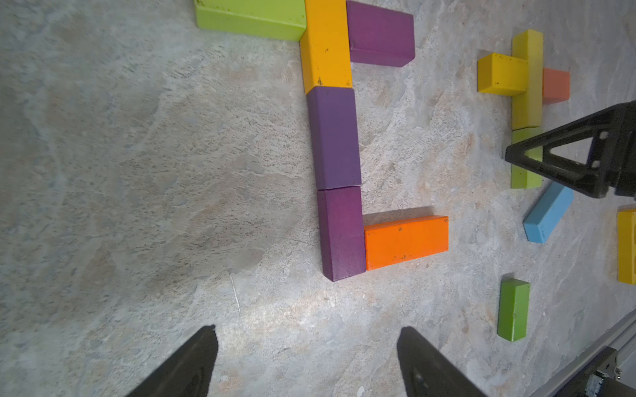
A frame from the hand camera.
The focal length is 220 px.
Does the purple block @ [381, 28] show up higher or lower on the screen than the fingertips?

Higher

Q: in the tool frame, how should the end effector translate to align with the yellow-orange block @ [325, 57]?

Right by 0.4 in / up by 4.1 in

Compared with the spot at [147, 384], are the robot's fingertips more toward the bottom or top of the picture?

Top

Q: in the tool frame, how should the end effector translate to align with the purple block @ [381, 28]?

Right by 1.9 in / up by 4.8 in

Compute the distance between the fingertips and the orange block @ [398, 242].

4.0 in

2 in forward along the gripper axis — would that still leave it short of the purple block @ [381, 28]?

Yes

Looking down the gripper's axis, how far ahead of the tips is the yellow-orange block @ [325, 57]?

3.8 in

